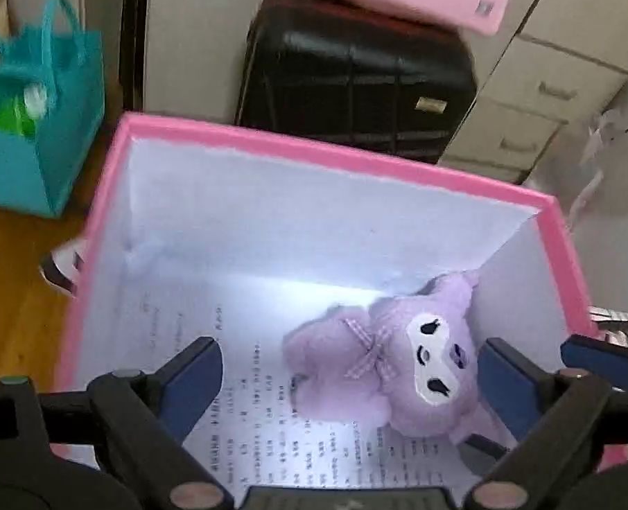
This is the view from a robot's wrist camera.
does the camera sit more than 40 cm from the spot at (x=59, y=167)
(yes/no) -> yes
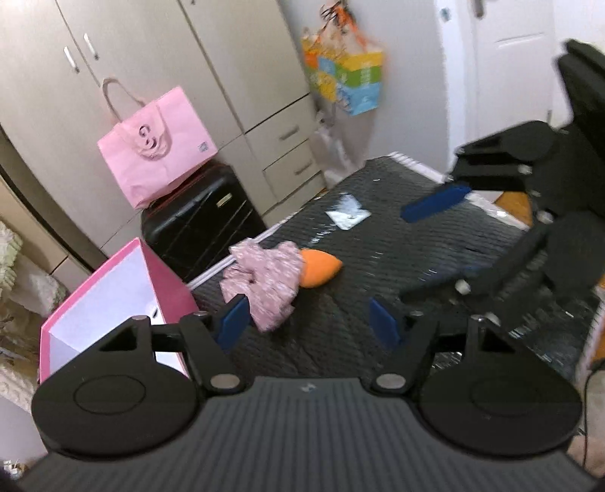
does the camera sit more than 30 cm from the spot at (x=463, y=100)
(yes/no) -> yes
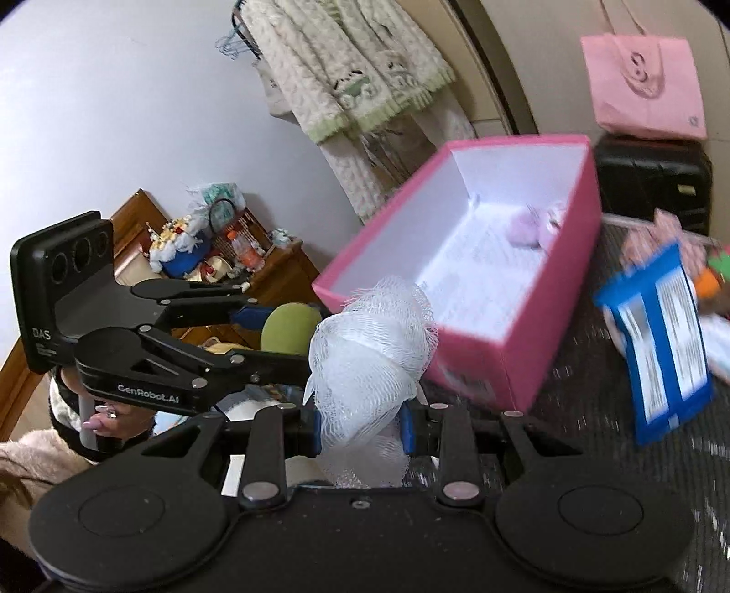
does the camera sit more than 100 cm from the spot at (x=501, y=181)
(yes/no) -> no
